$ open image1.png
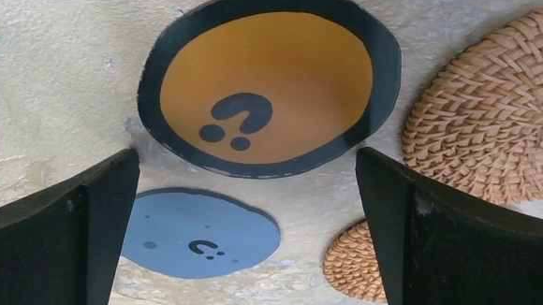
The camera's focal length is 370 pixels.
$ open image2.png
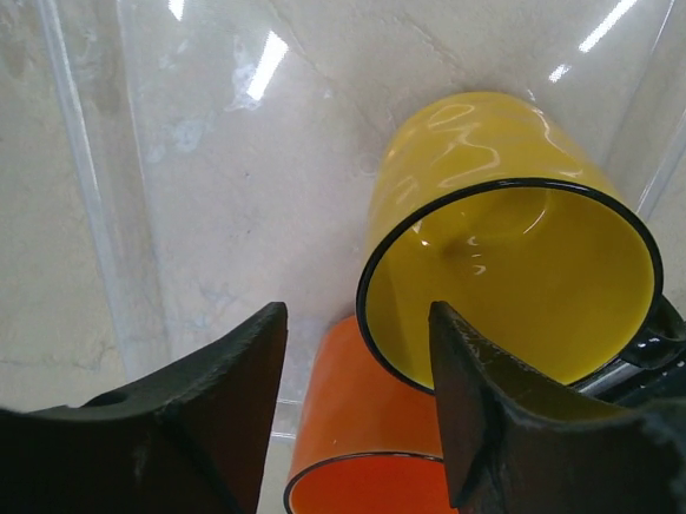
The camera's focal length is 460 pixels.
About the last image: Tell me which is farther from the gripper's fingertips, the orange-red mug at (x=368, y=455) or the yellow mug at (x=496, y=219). the yellow mug
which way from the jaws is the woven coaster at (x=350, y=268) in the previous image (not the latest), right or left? right
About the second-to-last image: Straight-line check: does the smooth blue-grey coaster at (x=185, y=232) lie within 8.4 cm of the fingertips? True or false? true
